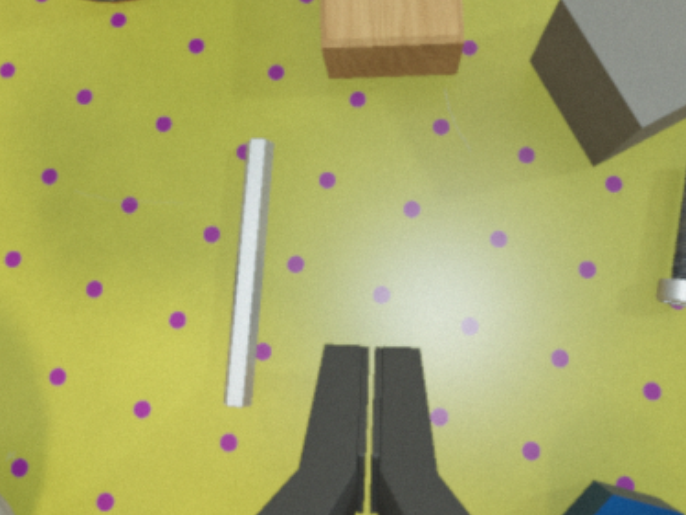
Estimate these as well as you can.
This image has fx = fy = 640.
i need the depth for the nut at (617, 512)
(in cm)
About 13.3 centimeters
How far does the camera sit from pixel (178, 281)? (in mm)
About 160 millimeters
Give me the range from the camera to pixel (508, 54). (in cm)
About 16.0 centimeters
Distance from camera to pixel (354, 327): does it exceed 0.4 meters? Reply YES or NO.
NO
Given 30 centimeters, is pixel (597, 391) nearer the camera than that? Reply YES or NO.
YES
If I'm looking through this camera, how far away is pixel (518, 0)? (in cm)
About 16.1 centimeters
